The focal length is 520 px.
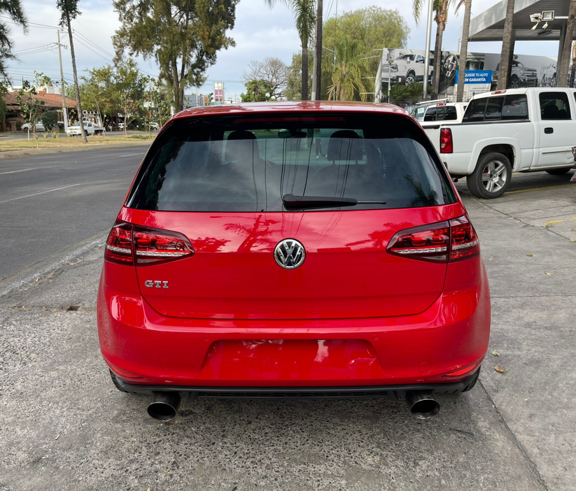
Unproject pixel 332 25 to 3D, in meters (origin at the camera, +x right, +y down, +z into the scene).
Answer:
(6.22, -31.09, 73.81)

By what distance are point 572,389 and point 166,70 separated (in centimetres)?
4670

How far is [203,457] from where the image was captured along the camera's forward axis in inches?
104

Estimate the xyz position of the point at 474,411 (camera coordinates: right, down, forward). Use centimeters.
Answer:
(108, 96, 303)

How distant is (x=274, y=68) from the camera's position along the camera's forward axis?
205ft

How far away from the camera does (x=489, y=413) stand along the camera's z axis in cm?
299

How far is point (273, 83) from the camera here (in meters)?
62.3

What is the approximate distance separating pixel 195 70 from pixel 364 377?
47721mm

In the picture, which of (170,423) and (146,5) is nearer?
(170,423)

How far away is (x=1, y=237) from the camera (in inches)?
294

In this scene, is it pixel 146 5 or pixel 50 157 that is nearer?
pixel 50 157

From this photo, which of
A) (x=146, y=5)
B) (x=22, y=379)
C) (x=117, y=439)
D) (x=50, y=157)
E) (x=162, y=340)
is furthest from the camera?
(x=146, y=5)

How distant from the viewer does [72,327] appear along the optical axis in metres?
4.27

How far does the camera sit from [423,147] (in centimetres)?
260

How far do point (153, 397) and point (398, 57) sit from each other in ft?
189

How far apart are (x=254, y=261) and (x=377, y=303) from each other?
1.92 feet

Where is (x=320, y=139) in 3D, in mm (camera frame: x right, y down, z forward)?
(157, -517, 2539)

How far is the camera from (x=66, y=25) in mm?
34656

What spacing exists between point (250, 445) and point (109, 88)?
67743 mm

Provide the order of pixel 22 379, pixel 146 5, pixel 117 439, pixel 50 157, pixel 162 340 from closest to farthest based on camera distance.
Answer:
pixel 162 340 → pixel 117 439 → pixel 22 379 → pixel 50 157 → pixel 146 5

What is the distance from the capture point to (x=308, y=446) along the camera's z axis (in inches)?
107

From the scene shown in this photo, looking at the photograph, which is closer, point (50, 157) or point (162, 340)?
point (162, 340)

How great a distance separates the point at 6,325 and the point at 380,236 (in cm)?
348
